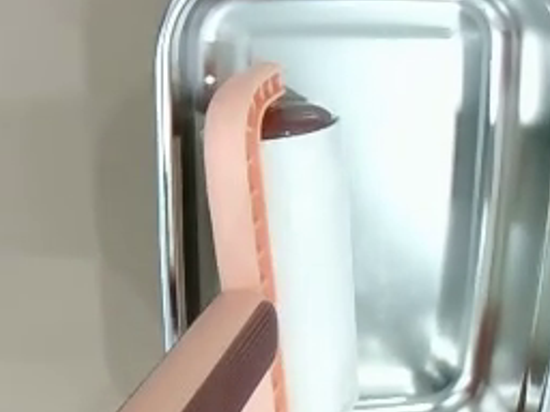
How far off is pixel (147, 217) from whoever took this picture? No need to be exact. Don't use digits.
two hundred seventy-four millimetres
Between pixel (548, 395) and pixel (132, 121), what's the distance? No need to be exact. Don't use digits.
one hundred seventy millimetres
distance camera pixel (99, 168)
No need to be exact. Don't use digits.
two hundred sixty-seven millimetres
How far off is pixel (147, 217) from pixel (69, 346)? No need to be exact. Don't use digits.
sixty millimetres
